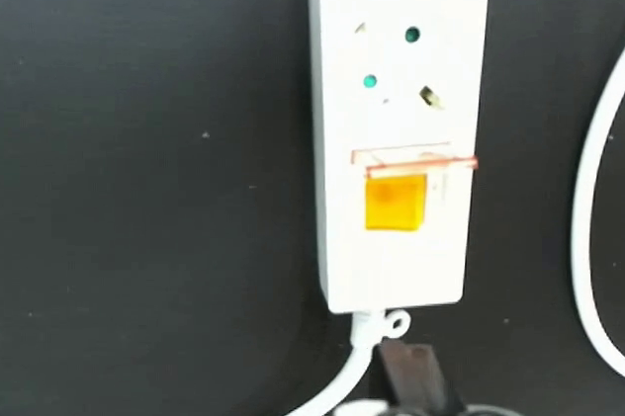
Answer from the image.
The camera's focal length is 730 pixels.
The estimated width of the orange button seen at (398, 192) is 20 millimetres.
